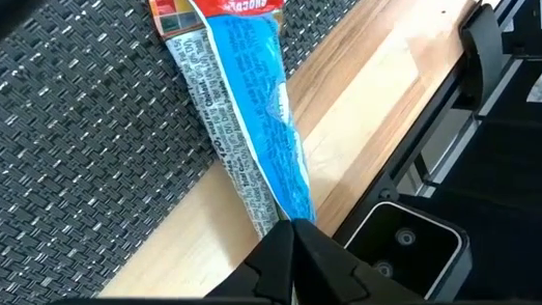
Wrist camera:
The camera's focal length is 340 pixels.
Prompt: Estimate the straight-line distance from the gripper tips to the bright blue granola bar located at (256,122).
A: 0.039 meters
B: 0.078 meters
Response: A

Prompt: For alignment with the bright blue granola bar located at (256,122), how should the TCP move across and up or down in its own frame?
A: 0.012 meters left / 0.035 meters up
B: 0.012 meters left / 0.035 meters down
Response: A

